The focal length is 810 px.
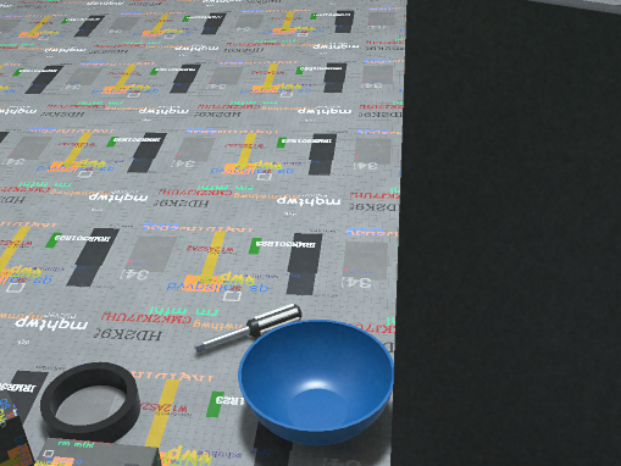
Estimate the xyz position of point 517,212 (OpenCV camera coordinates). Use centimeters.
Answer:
(10.7, -1.0, 42.8)

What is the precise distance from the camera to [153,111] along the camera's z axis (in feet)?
4.441

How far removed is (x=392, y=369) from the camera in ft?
2.495

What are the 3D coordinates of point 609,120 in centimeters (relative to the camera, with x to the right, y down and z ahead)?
(13.4, -5.1, 37.6)

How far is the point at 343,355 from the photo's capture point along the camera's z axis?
2.692 feet

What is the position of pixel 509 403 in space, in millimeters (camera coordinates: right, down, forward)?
(120, 103, 500)

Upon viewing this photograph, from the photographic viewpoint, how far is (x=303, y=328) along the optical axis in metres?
0.820

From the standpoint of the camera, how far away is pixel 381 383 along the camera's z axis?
78.1 cm

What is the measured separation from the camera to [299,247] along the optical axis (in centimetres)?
102.1

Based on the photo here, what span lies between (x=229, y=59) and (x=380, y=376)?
2.940 feet

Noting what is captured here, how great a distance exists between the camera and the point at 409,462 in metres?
0.587

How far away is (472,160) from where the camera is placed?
428 millimetres

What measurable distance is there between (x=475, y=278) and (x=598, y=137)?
0.115 metres

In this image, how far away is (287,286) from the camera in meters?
0.957
